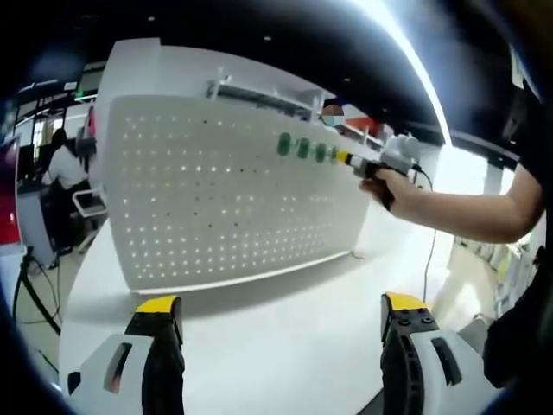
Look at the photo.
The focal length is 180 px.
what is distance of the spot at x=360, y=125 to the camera Measured from the camera, the spot at x=360, y=125 is 3796 millimeters away.
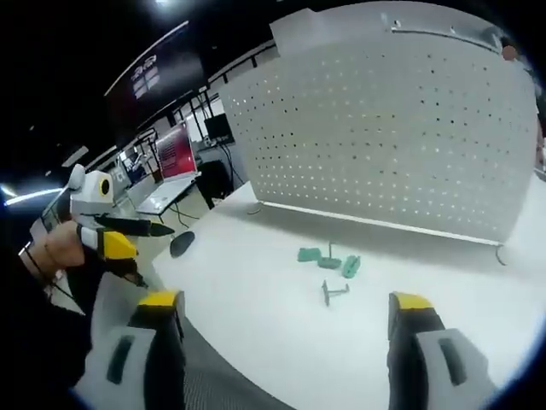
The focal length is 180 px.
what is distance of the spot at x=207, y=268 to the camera Measured from the camera, the spot at x=207, y=268 is 388 millimeters away.
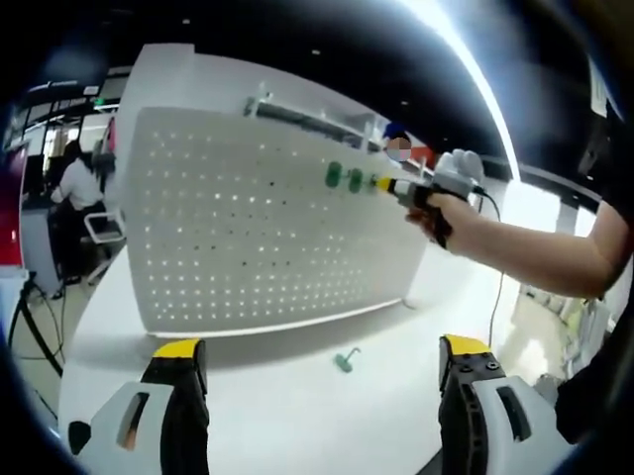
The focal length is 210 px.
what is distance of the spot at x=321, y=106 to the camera Measured from the camera, the spot at x=321, y=106 is 2694 millimeters away.
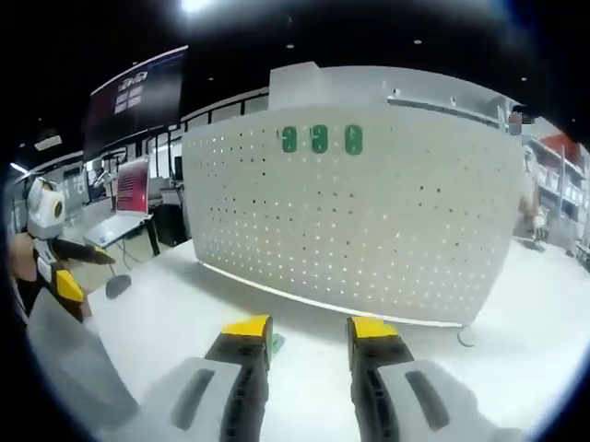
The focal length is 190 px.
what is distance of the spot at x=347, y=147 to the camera Measured from the camera, the spot at x=347, y=147 is 262 millimeters away.
